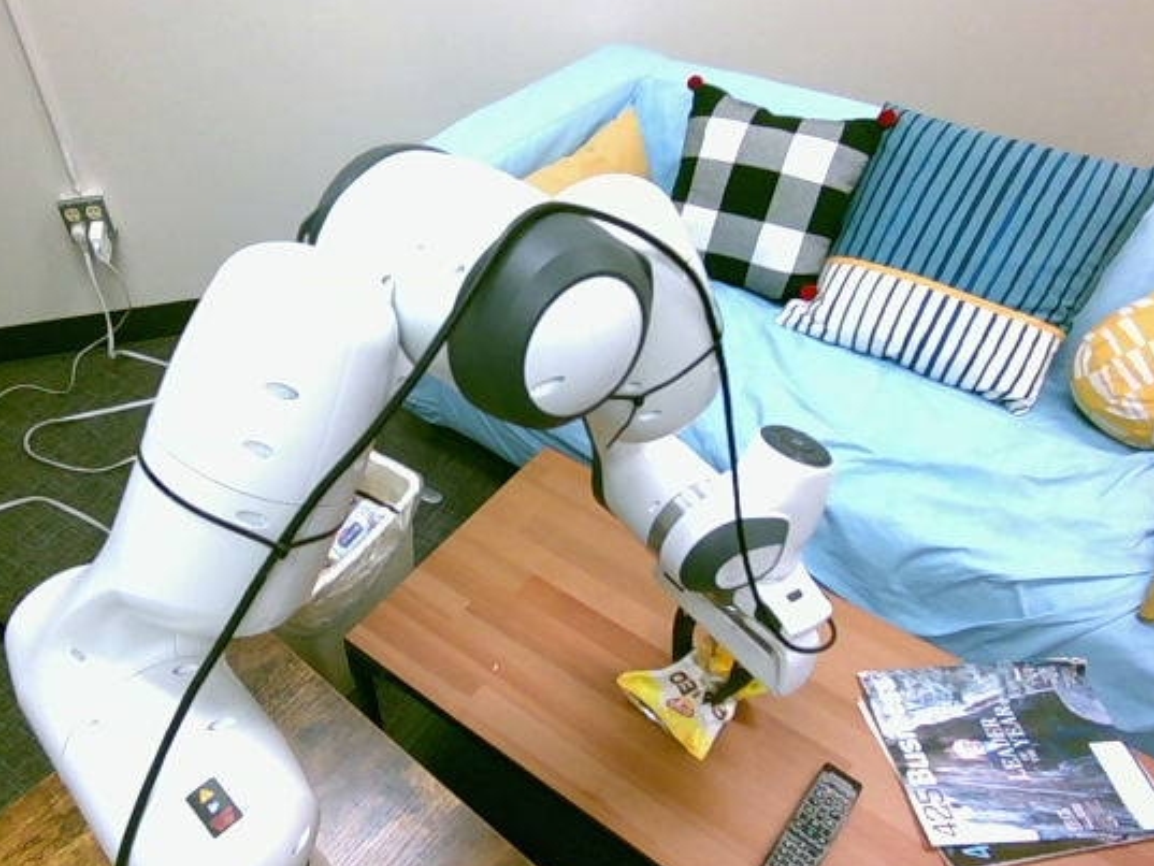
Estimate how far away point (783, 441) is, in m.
0.739
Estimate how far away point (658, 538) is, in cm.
74.6
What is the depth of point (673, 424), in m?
0.566
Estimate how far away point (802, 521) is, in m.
0.760
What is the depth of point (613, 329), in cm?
39.1
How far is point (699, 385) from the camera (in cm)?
54.6
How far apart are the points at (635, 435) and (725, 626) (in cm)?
38.1
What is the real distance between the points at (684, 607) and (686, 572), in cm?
22.7
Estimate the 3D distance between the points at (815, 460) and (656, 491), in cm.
13.6
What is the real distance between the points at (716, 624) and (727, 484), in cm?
21.8
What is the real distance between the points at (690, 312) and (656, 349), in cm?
2.9
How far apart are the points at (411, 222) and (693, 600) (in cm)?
61.2
